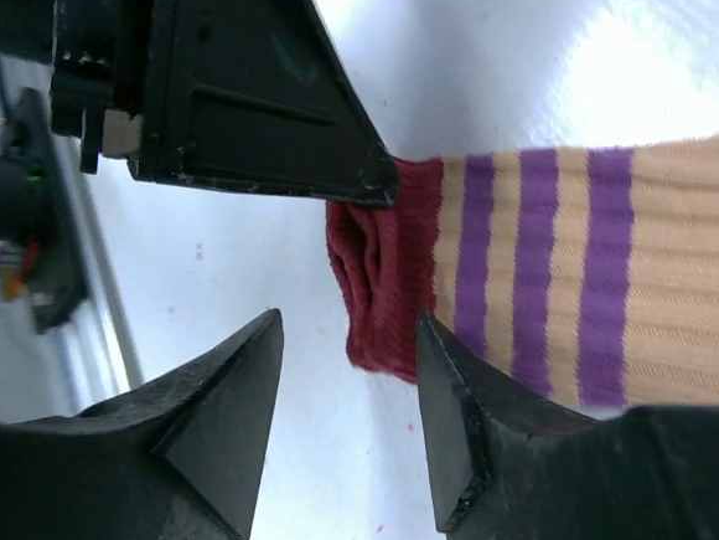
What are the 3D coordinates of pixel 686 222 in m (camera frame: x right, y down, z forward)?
(0.092, -0.013, 0.135)

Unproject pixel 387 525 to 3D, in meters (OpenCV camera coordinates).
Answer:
(0.011, 0.098, 0.187)

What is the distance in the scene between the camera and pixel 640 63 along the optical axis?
0.143m

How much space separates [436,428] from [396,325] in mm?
75

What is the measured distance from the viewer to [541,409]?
0.253 feet

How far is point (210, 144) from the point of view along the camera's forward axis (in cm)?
13.0

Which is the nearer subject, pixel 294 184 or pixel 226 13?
pixel 226 13

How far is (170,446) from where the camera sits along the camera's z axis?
0.067 meters

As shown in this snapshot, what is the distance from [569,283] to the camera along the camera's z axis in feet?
0.491

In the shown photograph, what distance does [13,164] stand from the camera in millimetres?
355

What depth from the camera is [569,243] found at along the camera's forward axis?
0.150m

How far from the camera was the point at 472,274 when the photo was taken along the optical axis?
0.544 feet

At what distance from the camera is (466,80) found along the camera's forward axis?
0.176 meters

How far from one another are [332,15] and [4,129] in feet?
1.184

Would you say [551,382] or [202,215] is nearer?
[551,382]

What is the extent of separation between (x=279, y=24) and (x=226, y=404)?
9.9 centimetres

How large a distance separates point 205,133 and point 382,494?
146 mm

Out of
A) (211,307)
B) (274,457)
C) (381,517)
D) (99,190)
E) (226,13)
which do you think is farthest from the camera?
(99,190)

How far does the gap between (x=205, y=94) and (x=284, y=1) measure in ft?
0.107

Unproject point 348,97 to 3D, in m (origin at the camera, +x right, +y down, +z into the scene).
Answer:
(-0.003, -0.052, 0.145)

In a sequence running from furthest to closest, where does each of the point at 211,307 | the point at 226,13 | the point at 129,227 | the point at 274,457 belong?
1. the point at 129,227
2. the point at 211,307
3. the point at 274,457
4. the point at 226,13

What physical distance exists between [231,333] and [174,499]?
7.20 inches

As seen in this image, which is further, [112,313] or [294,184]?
[112,313]
